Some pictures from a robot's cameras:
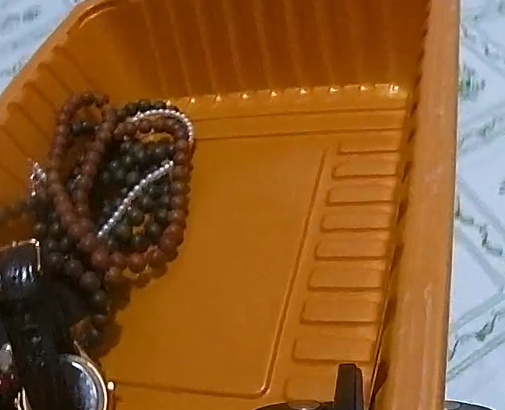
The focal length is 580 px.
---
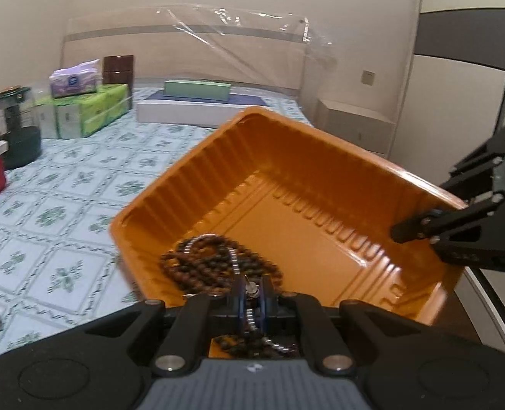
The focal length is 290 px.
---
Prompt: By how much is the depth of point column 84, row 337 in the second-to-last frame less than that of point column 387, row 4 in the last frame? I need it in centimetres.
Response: 110.5

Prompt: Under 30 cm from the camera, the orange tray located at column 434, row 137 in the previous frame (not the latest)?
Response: Yes

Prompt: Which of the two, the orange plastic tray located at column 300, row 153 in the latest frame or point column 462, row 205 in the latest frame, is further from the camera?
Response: orange plastic tray located at column 300, row 153 in the latest frame

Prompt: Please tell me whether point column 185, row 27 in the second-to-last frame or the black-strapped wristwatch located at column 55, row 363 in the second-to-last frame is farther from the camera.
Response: point column 185, row 27 in the second-to-last frame

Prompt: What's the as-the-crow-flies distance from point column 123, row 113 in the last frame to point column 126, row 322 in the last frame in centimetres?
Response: 81.1

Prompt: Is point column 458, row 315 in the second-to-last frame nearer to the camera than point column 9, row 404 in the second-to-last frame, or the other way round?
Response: point column 9, row 404 in the second-to-last frame

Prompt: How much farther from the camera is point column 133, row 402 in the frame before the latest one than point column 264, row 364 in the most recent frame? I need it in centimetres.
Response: 12.4

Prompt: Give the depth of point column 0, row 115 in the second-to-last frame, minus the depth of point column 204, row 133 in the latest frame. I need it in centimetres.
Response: -41.9

